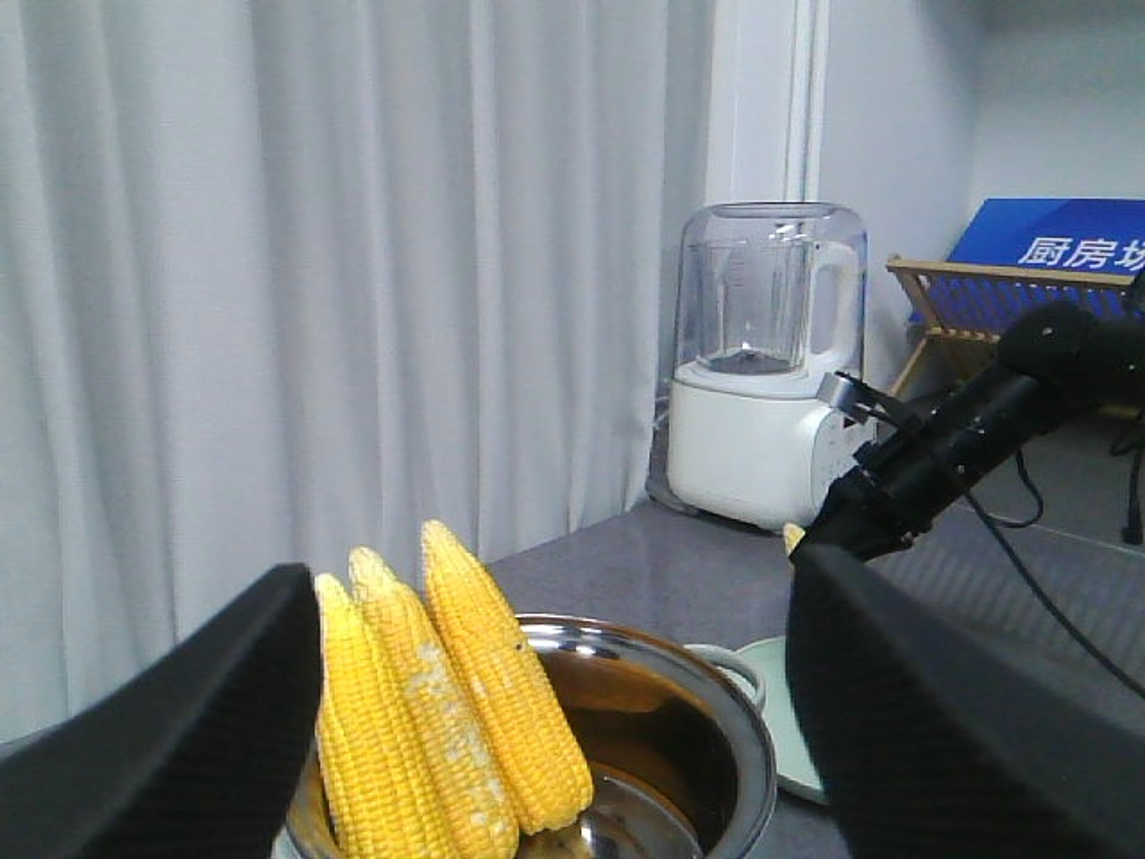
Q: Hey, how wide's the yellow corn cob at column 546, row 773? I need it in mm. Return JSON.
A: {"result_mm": 42}
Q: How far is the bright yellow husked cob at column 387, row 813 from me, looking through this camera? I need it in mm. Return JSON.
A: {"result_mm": 410}
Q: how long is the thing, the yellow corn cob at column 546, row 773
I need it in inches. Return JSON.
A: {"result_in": 7.1}
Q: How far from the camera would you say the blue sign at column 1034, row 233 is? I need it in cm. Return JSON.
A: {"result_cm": 144.9}
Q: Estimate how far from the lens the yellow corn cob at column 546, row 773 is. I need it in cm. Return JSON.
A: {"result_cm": 47.5}
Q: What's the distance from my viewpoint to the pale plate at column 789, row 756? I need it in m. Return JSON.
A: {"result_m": 0.622}
